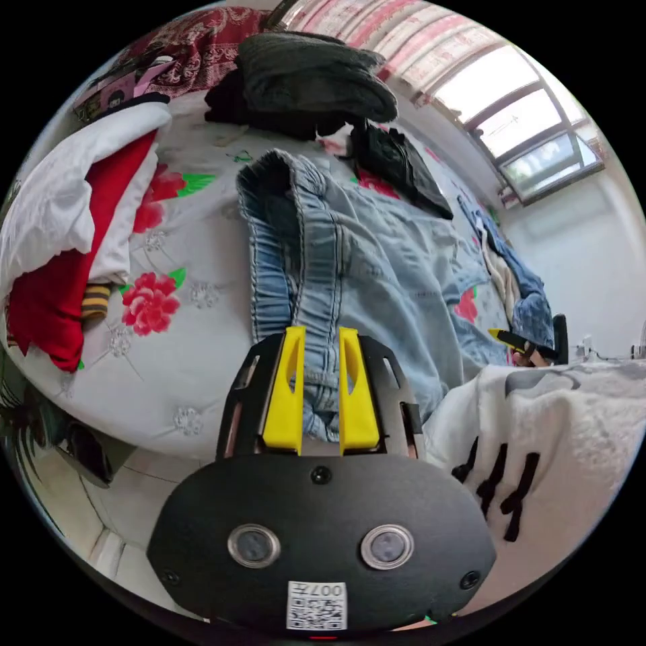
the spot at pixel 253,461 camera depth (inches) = 2
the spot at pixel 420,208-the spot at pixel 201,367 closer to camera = spot at pixel 201,367
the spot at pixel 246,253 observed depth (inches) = 8
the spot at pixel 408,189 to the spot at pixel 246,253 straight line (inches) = 17
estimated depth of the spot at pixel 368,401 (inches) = 3
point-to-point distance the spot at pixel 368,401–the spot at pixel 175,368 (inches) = 7
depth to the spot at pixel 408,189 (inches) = 14
